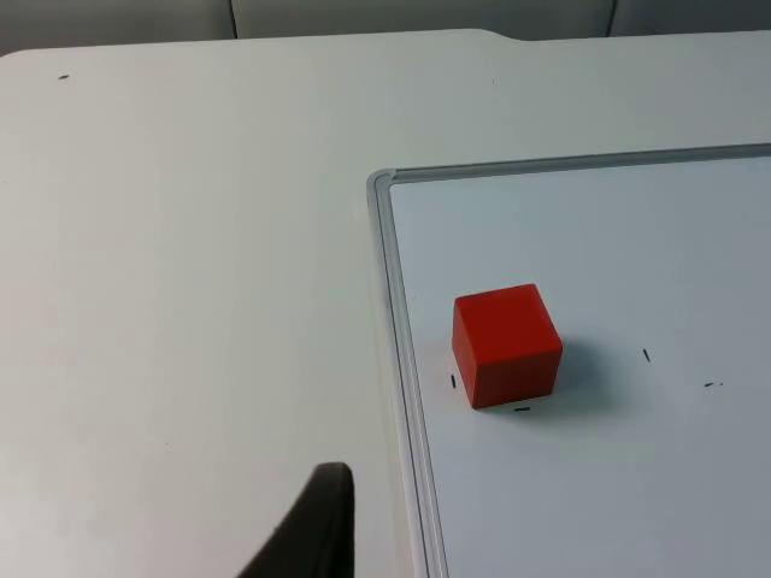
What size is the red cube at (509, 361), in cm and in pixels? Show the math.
Actual size ≈ 6.6 cm
Edges: (495, 290), (518, 400)
Size in pixels = √((518 − 495)² + (400 − 290)²) = 112 px
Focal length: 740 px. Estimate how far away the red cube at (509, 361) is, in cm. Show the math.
Distance = focal length × actual size ÷ size in pixels = 740 × 6.6 ÷ 112 = 43.6 cm
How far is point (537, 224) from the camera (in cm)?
54.3
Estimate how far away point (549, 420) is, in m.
0.432
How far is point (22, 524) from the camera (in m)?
0.397
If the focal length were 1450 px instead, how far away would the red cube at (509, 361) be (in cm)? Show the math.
Distance = focal length × actual size ÷ size in pixels = 1450 × 6.6 ÷ 112 = 85.4 cm
